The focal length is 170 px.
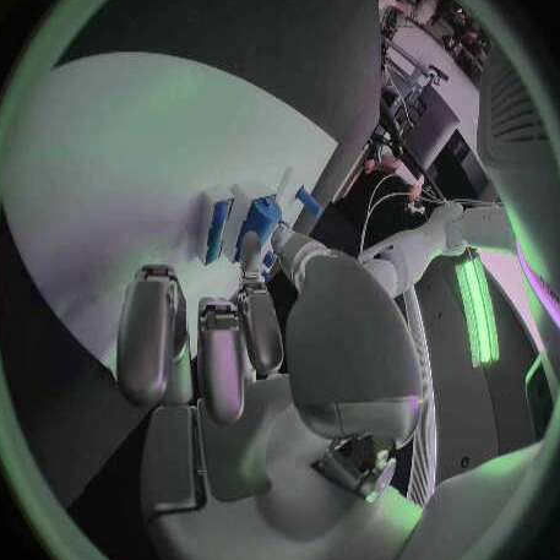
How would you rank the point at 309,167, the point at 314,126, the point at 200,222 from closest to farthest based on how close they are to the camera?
1. the point at 200,222
2. the point at 314,126
3. the point at 309,167

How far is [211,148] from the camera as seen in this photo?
0.276 feet

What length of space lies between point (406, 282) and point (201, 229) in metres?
0.385

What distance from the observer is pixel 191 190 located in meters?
0.092

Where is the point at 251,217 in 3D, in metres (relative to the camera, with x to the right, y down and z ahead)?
(-0.024, -0.043, 0.135)

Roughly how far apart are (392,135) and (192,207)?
800 mm

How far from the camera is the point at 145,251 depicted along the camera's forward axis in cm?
8.5

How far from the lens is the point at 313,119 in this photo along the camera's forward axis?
0.149 m

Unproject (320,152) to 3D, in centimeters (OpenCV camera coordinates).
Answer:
(6.2, -15.8, 22.2)

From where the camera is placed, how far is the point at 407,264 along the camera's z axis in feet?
0.975

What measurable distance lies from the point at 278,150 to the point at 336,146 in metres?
0.199

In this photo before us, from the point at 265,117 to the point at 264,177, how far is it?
2.11 inches

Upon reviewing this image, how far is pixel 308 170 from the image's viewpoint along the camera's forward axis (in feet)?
0.748

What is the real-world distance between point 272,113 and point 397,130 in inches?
28.00

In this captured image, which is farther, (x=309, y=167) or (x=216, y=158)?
(x=309, y=167)

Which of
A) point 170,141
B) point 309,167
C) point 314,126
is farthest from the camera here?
point 309,167

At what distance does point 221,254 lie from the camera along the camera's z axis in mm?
170

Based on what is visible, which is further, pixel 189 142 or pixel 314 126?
pixel 314 126

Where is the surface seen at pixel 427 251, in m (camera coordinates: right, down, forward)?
(0.352, -0.055, 0.299)

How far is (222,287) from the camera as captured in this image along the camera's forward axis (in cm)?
23.7

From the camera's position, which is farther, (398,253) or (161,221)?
(398,253)

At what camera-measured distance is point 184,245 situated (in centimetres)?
11.7

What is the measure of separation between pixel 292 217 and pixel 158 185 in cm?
27.0
